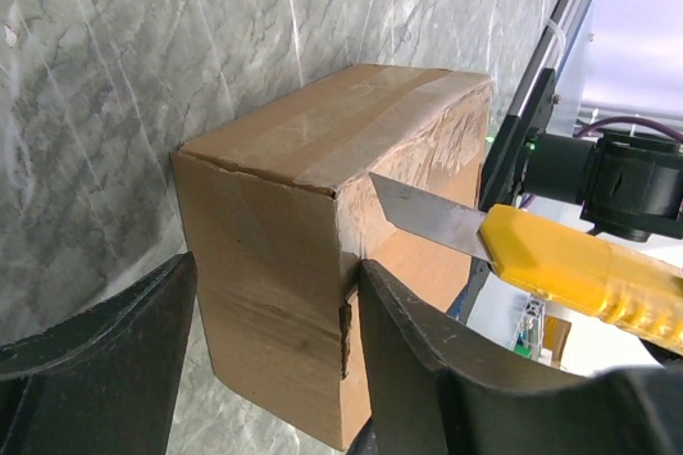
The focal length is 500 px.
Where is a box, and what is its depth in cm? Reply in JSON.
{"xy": [283, 217], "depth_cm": 13.4}
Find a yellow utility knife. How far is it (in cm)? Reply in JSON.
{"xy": [610, 282], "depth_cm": 10.9}
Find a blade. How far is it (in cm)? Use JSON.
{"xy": [426, 214], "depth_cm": 12.4}
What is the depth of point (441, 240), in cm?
12.1
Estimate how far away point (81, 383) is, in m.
0.073
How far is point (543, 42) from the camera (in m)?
0.506
